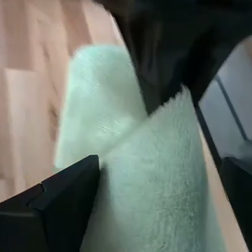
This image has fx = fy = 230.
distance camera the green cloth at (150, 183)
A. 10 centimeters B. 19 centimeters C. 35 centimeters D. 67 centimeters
A.
